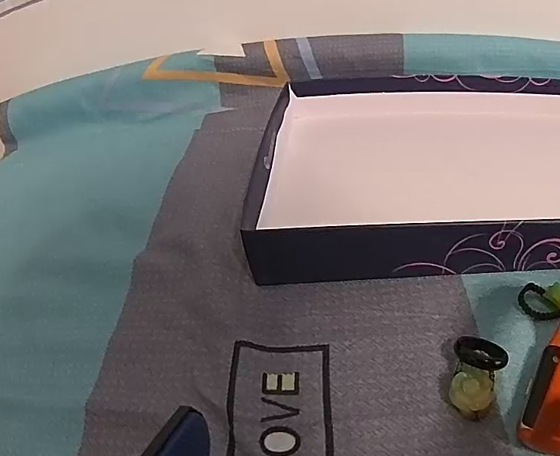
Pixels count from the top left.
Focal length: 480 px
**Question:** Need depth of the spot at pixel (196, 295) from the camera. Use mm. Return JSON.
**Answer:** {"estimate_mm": 224}

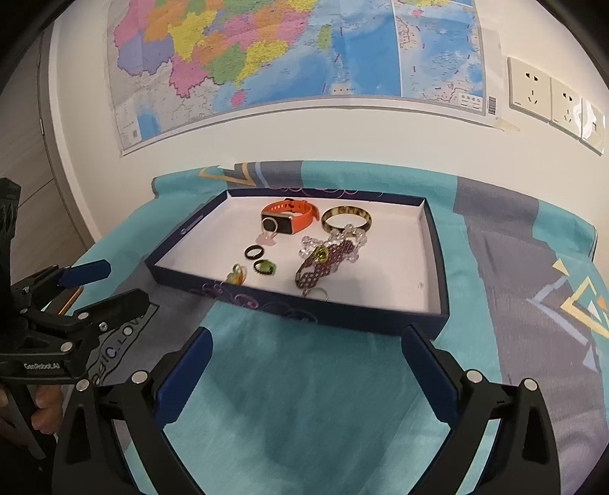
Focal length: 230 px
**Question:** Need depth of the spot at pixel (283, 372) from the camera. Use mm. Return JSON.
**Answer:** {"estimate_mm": 151}

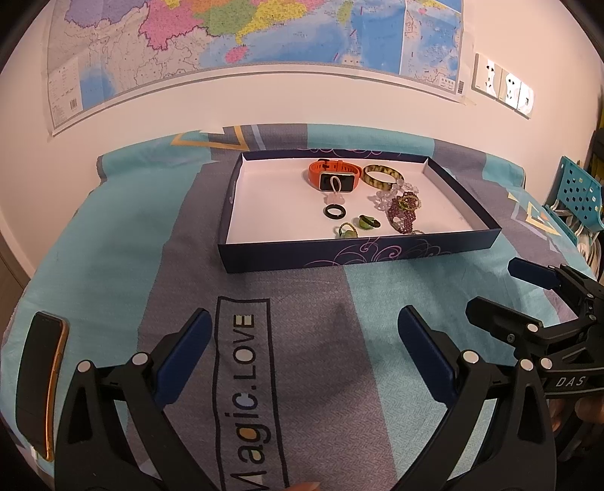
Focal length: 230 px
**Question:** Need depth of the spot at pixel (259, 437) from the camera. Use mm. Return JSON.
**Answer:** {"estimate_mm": 95}

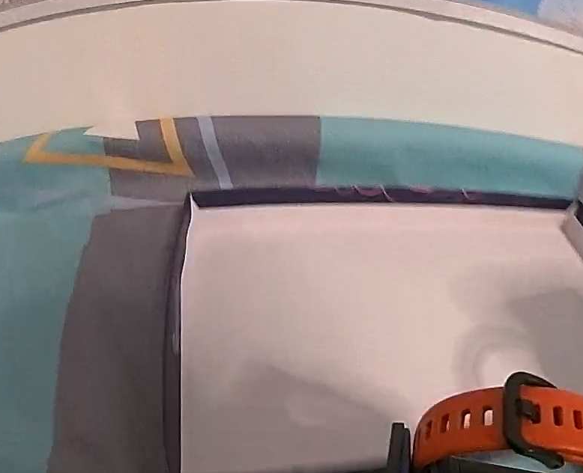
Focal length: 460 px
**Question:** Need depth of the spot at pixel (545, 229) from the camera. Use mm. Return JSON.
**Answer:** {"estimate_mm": 329}

